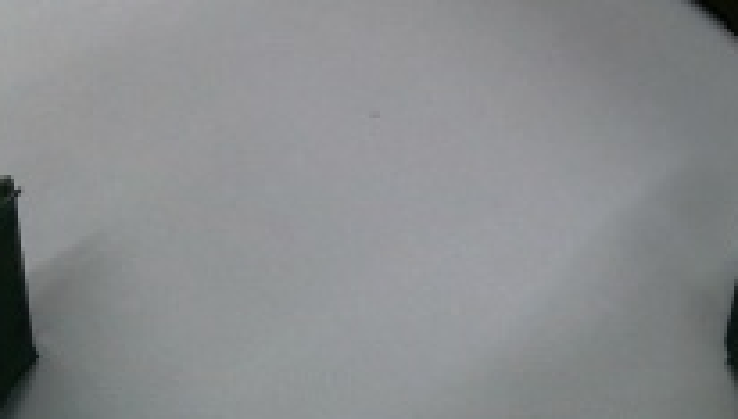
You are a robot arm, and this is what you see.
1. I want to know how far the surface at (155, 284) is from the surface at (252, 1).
~4.7 centimetres
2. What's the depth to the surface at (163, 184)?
~10.5 centimetres
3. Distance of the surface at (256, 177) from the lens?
~10.6 centimetres
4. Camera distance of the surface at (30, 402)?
~9.2 centimetres
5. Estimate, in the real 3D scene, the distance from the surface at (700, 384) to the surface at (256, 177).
~6.2 centimetres
